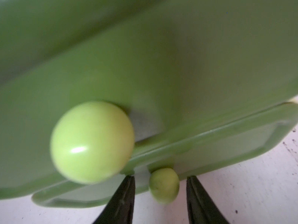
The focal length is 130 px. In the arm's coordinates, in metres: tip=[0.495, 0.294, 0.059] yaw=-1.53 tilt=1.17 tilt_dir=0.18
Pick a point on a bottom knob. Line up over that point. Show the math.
Bottom knob: at (164, 186)
Going straight down, the gripper lands at: (163, 183)
Gap right in the image ≈ 0.002 m
Gap up in the image ≈ -0.003 m
Image right, in the arm's axes = (cos(yaw), sin(yaw)) = (cos(-1.53), sin(-1.53)) = (0.041, -0.999)
Image up, in the arm's axes = (-sin(yaw), cos(yaw)) = (0.999, 0.041)
Move = gap right × image right + gap up × image up = 0.002 × (0.041, -0.999) + (-0.003) × (0.999, 0.041) = (-0.003, -0.002) m
Target = tip + move = (0.495, 0.294) + (-0.003, -0.002) = (0.492, 0.292) m
Length of the move = √((-0.003)² + (-0.002)²) = 0.004 m
Lined up before the move (within 0.02 m)? 0.004 < 0.02, so yes
